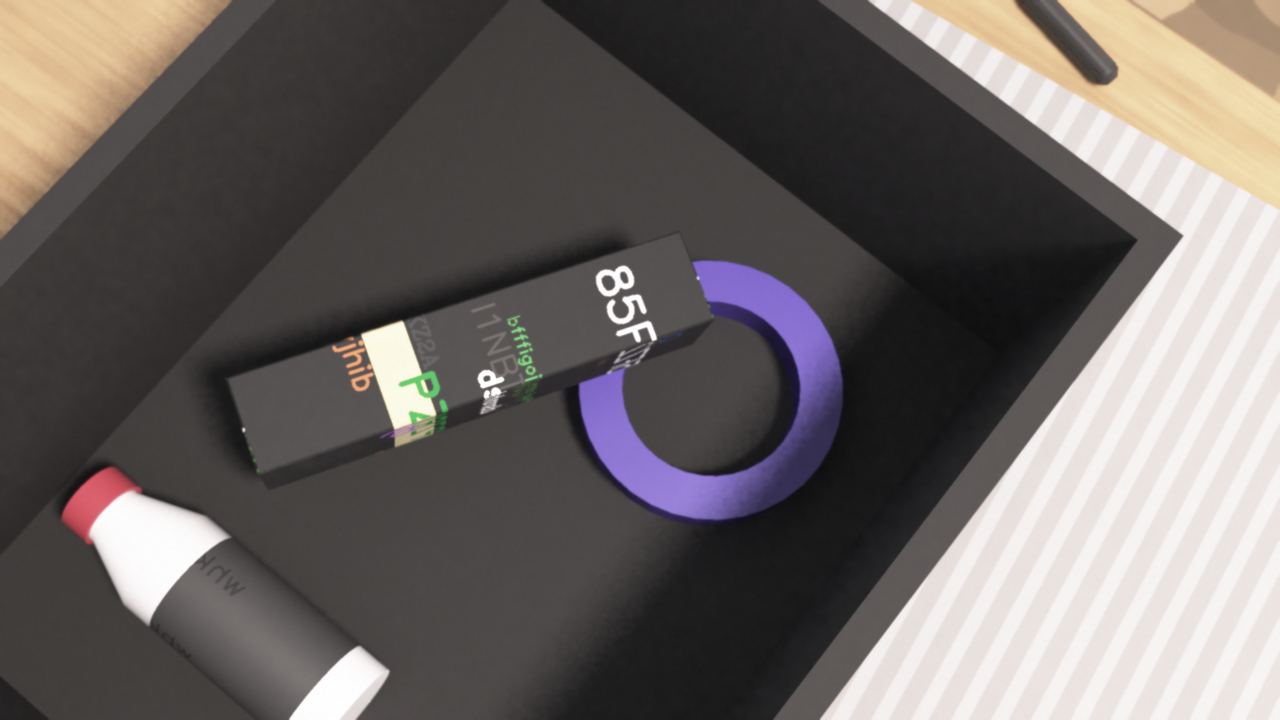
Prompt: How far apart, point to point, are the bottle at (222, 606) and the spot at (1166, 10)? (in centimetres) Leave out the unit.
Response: 111.4

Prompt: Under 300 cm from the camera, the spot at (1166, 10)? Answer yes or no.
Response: yes

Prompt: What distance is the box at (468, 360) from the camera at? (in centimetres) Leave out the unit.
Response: 55.6

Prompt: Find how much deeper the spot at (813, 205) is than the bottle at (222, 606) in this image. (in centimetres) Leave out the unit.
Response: 9.1

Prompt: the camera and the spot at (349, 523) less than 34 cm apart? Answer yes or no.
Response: no

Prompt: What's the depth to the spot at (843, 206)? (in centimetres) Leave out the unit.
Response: 63.3

